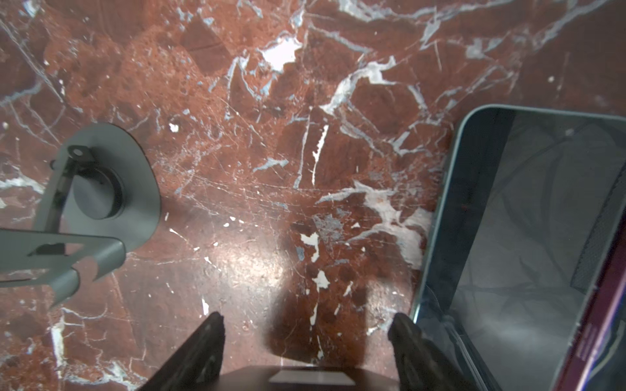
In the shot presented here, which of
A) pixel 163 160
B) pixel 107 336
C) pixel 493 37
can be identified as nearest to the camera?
pixel 493 37

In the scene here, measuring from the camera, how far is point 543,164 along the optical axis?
0.100 m

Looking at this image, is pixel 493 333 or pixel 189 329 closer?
pixel 493 333

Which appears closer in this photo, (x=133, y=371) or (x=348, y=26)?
(x=348, y=26)

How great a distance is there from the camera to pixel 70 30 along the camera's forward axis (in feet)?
0.464

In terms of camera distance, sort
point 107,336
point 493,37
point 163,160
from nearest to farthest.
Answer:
point 493,37
point 163,160
point 107,336

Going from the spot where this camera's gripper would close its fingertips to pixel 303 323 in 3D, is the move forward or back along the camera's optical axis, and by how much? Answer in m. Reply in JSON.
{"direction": "forward", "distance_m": 0.045}

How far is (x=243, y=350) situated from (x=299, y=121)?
14.5 cm

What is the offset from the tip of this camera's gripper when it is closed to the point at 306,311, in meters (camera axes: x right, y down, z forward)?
(0.002, 0.017, 0.044)

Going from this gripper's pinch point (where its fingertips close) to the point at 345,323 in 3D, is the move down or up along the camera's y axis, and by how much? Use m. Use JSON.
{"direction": "down", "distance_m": 0.021}

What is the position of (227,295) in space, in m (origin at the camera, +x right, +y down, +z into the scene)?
(-0.051, 0.061, 0.146)

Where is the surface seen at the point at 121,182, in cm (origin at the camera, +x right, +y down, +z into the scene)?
(-12.3, -0.9, 14.8)

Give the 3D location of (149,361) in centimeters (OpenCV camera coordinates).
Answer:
(-11.7, 11.6, 16.6)

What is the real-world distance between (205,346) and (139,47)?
162mm

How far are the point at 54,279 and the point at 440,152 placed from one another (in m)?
0.216

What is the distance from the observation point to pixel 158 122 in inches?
5.48

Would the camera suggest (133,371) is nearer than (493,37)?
No

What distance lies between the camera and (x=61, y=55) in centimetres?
14.5

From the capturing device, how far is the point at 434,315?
0.391 ft

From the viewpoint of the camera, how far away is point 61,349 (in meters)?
0.180

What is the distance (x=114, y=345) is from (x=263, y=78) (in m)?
0.214

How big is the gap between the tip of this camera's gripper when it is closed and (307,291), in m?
0.042

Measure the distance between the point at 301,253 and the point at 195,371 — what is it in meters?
0.074

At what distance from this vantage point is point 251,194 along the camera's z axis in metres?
0.134

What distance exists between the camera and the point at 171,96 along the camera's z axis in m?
0.135

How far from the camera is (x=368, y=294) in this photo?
12.9 centimetres

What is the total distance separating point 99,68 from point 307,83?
136 mm
